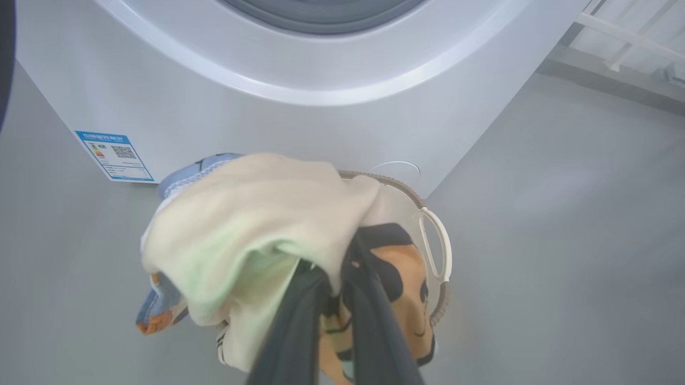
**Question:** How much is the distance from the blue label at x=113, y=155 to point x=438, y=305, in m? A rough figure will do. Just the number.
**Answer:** 0.48

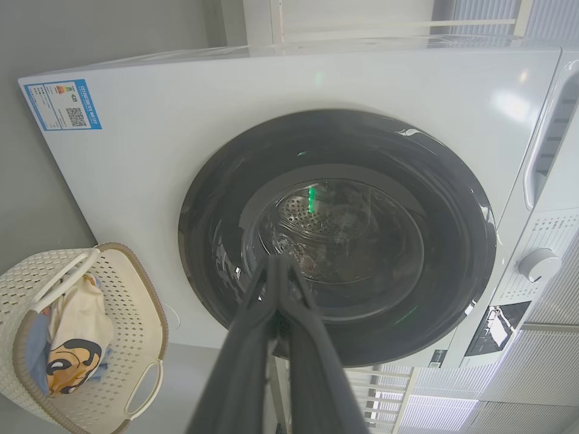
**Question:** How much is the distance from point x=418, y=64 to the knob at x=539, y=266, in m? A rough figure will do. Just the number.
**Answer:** 0.34

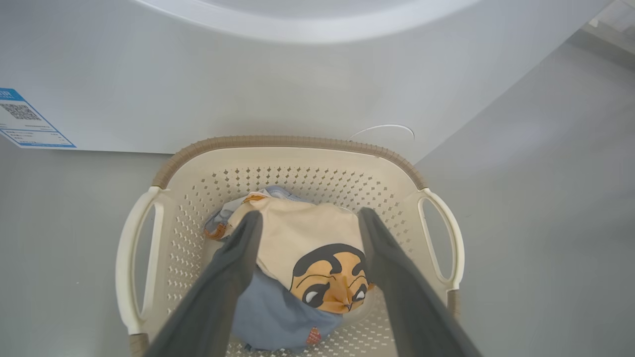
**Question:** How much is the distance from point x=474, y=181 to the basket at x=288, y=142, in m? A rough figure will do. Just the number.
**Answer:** 0.43

